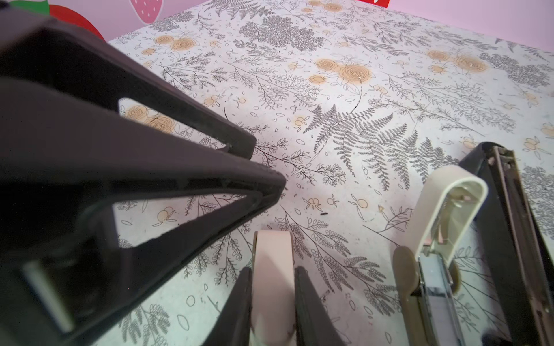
Give me the depth of the small stapler near (453, 195). Use mm.
112 mm
In the photo, does the small stapler near (453, 195) appear to the left of the hand?
no
